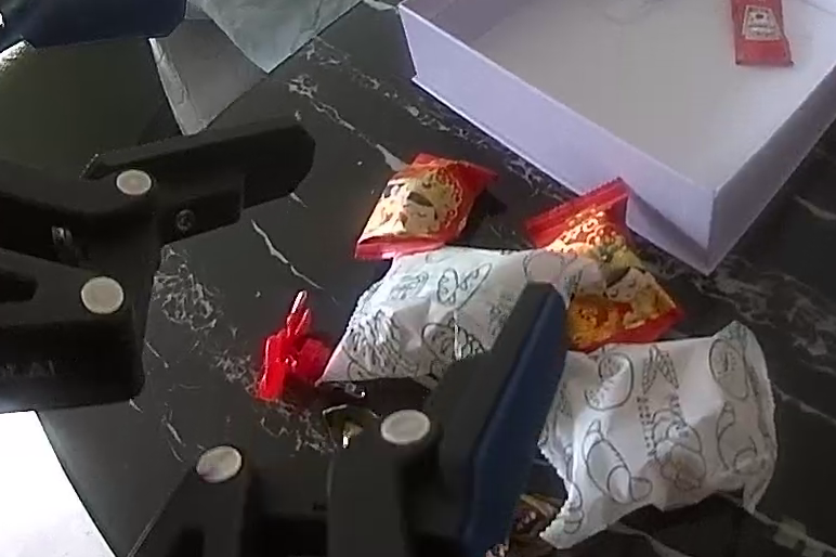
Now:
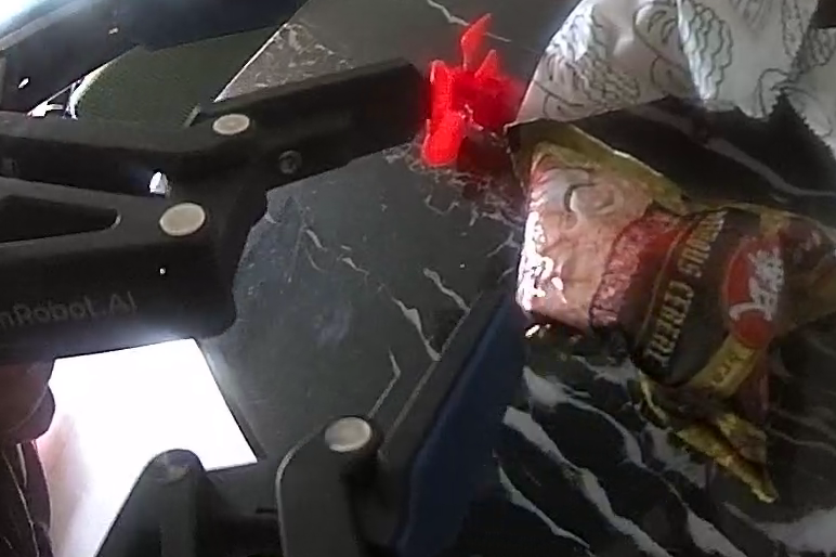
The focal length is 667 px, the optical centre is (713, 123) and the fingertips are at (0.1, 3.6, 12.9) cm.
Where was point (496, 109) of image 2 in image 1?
[313, 368]
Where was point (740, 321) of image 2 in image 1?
out of view
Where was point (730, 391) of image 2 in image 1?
out of view
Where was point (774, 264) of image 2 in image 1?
[502, 537]
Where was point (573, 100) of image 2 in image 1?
[371, 369]
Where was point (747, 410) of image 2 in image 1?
out of view
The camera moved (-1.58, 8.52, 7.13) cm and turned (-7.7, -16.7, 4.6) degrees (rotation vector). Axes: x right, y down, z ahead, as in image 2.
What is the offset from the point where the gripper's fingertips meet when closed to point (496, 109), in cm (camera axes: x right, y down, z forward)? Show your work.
Same point in image 1: (313, 368)
Lens distortion: too large to triangulate
Depth by eye ~ 21.2 cm
Right of the camera ~ -7.2 cm
Down from the camera ~ -0.4 cm
From the fingertips = (right, down, depth) - fingertips = (-7.2, -0.4, 21.2) - (0.1, 3.6, 12.9) = (-7.3, -4.0, 8.3) cm
Between the fingers? no
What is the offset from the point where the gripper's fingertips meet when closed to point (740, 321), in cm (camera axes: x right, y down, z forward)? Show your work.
Same point in image 1: out of view, so can't triangulate
Depth by eye ~ 12.9 cm
Right of the camera = (x - centre x) * depth / focal length = (740 - 713) * 12.9 / 667 = 0.5 cm
Down from the camera = (y - centre y) * depth / focal length = (321 - 123) * 12.9 / 667 = 3.8 cm
From the fingertips = (right, down, depth) - fingertips = (0.5, 3.8, 12.9) - (0.1, 3.6, 12.9) = (0.4, 0.2, 0.0) cm
Between the fingers? yes
